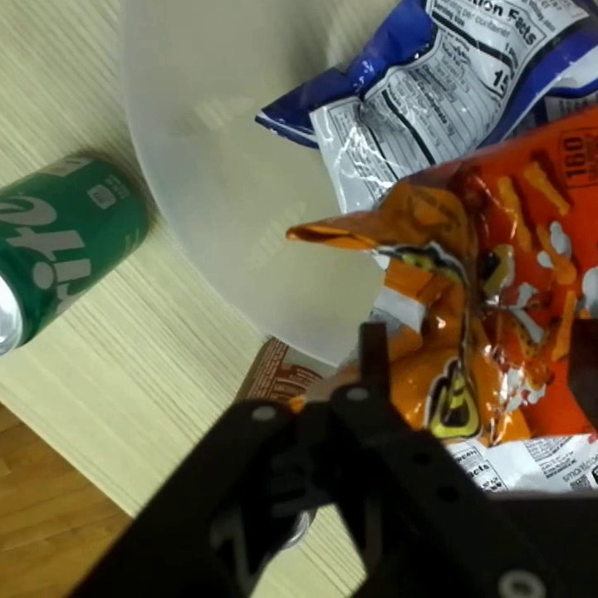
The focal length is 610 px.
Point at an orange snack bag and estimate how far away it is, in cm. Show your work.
Position in the image: (502, 229)
Endpoints: (457, 160), (563, 435)
Apparent size = sqrt((563 - 457)^2 + (435 - 160)^2) = 295 px
Physical size: about 9.1 cm
Distance = focal length * physical size / apparent size = 610 * 9.1 / 295 = 18.8 cm
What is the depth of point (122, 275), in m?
0.339
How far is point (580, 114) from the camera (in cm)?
17.2
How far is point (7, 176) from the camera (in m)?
0.318
